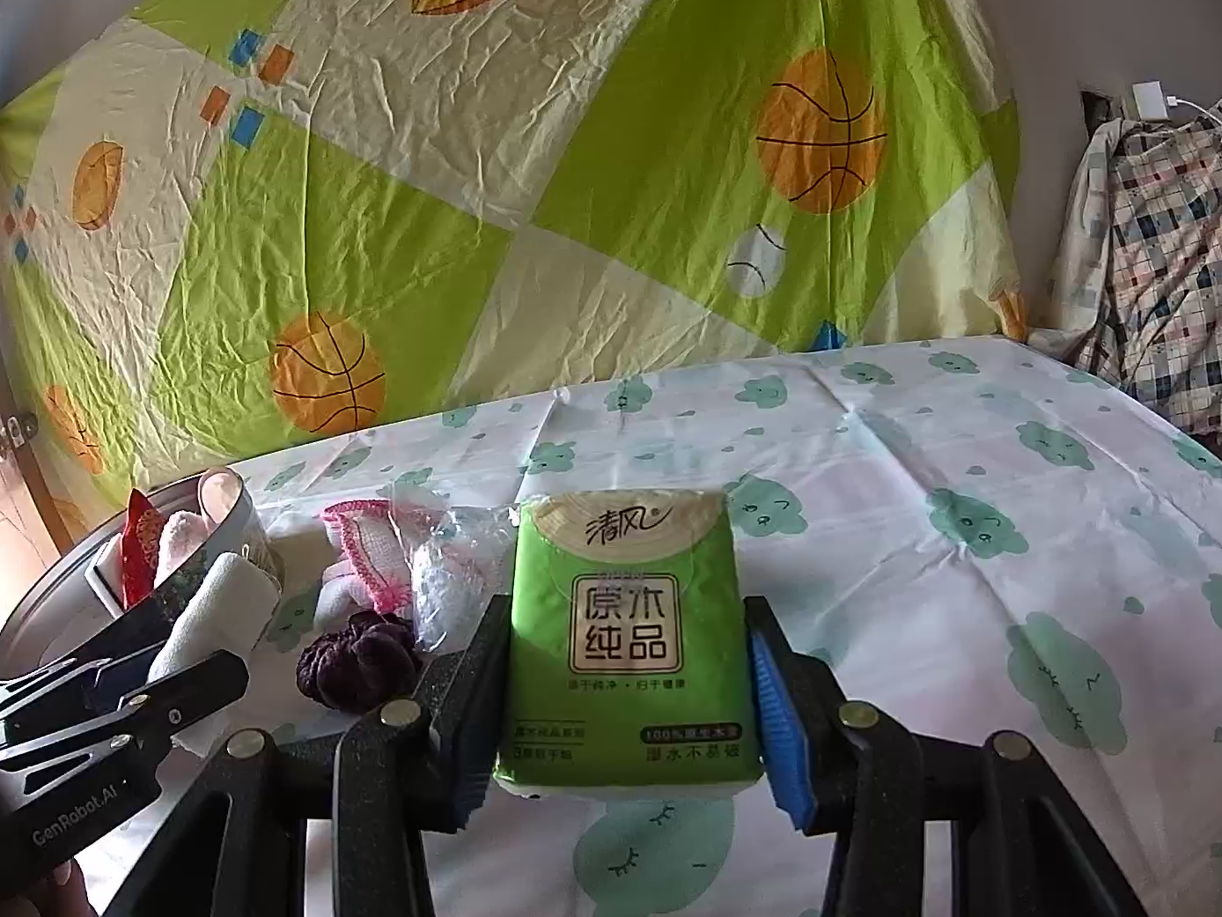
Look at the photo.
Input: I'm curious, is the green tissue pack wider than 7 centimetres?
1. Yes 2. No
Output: 2. No
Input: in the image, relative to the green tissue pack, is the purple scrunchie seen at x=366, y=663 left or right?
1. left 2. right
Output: 1. left
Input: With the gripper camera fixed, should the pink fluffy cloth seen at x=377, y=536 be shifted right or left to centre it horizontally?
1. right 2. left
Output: 1. right
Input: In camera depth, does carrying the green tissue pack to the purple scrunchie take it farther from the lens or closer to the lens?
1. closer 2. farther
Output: 2. farther
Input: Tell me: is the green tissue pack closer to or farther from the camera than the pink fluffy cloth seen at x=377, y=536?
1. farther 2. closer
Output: 2. closer
